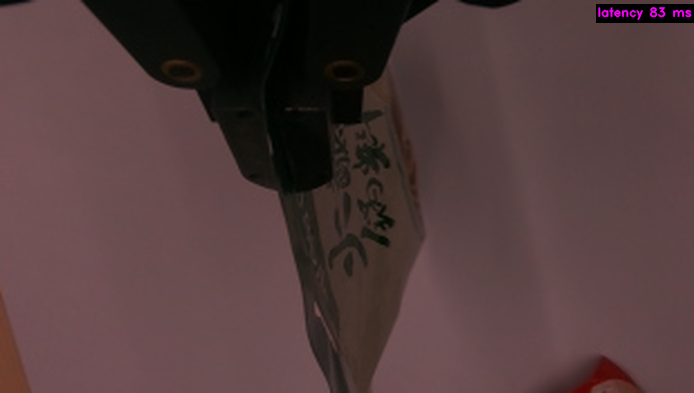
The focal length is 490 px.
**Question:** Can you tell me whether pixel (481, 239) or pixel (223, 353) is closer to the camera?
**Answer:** Pixel (481, 239).

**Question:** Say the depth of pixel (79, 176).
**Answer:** Approximately 32.5 cm.

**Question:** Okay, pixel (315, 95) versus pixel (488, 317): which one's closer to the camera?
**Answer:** Pixel (315, 95).

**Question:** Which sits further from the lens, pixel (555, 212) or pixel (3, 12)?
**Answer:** Pixel (3, 12).

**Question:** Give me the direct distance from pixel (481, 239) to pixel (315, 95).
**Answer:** Approximately 21.1 cm.

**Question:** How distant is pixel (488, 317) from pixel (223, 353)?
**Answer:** Approximately 17.2 cm.

